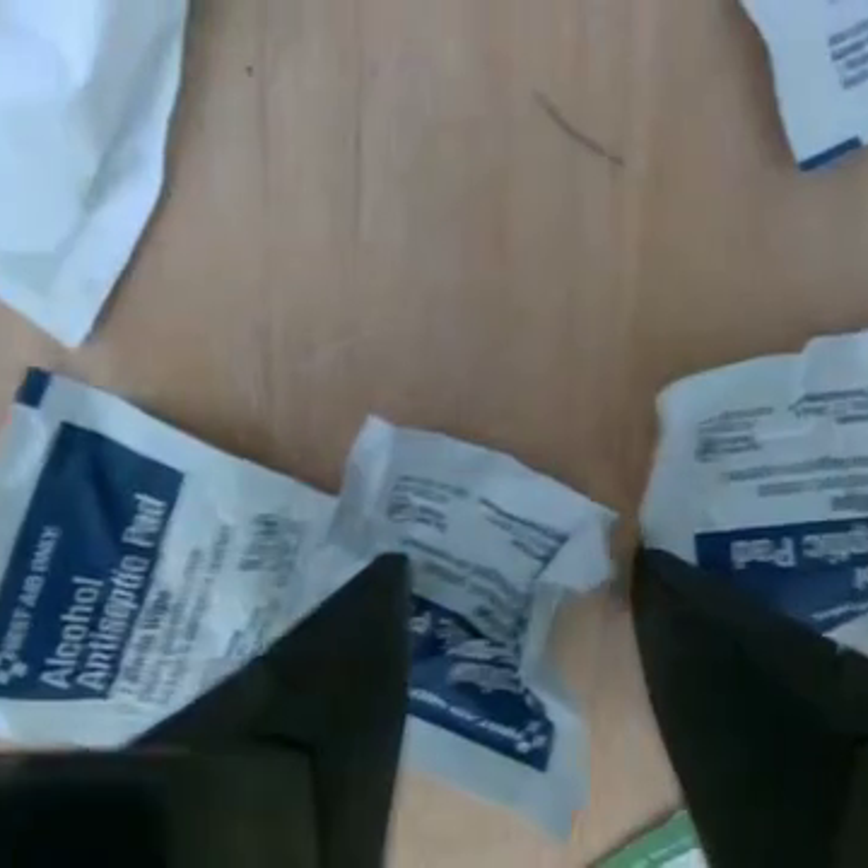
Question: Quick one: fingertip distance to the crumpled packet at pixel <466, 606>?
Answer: 0.5 in

